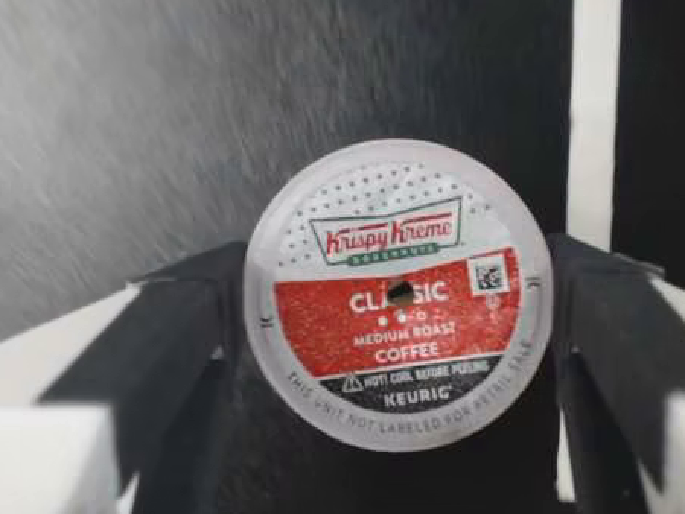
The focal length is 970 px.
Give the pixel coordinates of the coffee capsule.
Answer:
[399, 294]

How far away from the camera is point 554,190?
19.3cm

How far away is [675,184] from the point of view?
7.53 inches

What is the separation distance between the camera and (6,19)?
7.97 inches

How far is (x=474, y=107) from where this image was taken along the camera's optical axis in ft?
0.634

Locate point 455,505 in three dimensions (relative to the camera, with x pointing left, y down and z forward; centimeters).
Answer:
(-2.3, 5.2, 20.0)

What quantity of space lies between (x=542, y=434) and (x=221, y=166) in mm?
85

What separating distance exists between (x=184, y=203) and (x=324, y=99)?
0.036 m

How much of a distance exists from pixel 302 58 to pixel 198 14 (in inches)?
0.90

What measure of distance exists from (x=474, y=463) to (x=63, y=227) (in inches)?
3.88

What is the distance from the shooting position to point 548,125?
0.631 ft

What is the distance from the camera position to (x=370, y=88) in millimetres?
195

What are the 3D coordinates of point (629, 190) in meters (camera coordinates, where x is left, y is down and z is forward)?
(-0.057, -0.013, 0.192)

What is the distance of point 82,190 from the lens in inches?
8.04

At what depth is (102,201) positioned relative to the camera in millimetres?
204
